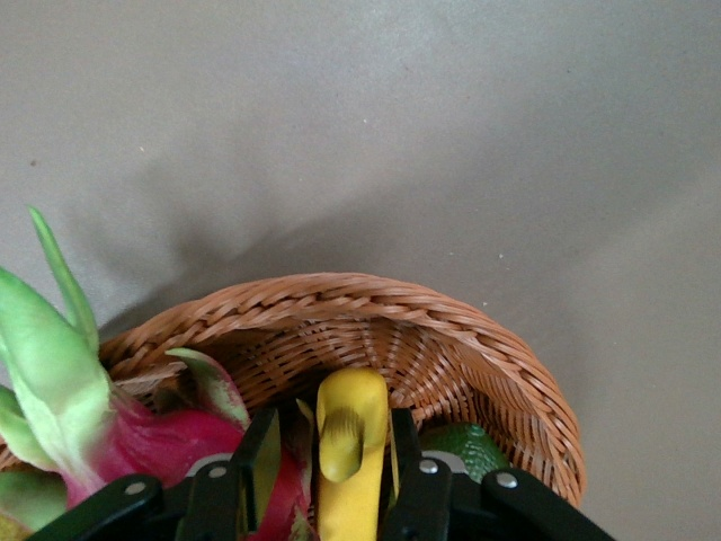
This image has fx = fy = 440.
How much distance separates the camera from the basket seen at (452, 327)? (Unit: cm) 18.2 cm, roughly.
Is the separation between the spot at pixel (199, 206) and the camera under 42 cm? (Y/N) Y.
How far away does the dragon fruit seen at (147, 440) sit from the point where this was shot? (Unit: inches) Approximately 6.6 in.
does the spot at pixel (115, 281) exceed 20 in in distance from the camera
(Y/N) N.
